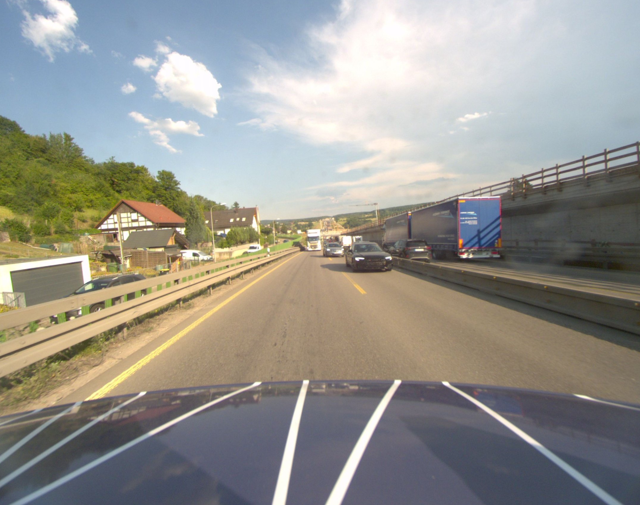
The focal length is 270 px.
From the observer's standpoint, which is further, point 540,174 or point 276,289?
point 540,174

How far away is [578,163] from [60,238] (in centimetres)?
4979

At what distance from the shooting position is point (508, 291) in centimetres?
682

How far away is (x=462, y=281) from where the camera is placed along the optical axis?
8902 mm

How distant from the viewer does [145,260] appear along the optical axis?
85.9ft

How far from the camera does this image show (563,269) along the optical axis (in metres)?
13.6

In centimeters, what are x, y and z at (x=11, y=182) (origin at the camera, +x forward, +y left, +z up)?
(3887, 4751, 1075)

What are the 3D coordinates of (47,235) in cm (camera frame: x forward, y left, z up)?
(3127, 3325, 199)

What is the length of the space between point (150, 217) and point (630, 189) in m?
49.4

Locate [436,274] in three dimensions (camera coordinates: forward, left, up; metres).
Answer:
(10.55, -4.37, -0.81)

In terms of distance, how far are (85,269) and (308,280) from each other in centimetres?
1630

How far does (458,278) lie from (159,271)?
22.2 m

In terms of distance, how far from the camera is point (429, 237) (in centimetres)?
2079

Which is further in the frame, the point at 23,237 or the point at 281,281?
the point at 23,237

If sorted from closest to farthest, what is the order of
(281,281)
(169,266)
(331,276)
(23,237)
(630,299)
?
(630,299), (281,281), (331,276), (169,266), (23,237)

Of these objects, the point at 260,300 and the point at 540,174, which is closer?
the point at 260,300

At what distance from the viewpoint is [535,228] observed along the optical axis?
20814 millimetres

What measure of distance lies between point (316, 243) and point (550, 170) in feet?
118

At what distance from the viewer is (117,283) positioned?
13063mm

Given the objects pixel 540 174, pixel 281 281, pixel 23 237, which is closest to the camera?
pixel 281 281

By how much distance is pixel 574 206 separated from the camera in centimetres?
1713

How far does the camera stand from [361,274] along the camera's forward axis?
1337 cm

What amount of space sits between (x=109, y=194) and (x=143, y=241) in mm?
40035
